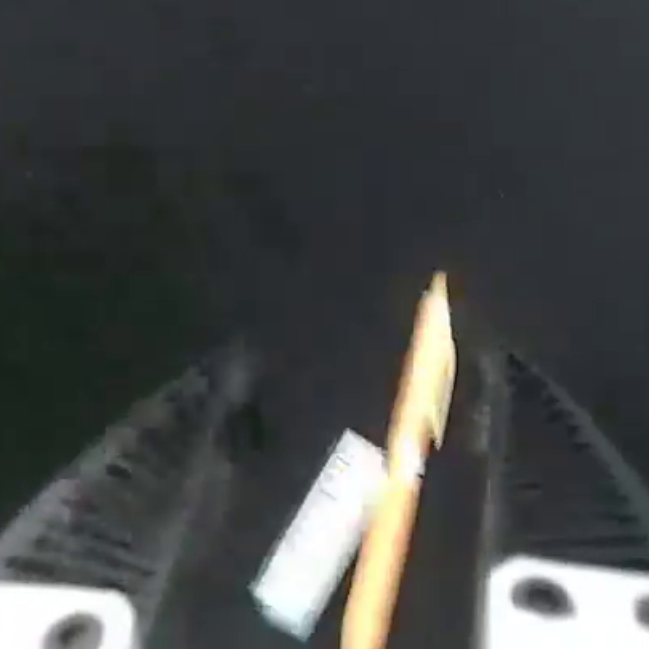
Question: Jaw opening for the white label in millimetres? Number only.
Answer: 24

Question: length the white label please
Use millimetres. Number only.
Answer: 66

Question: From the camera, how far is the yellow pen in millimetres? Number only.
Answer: 270

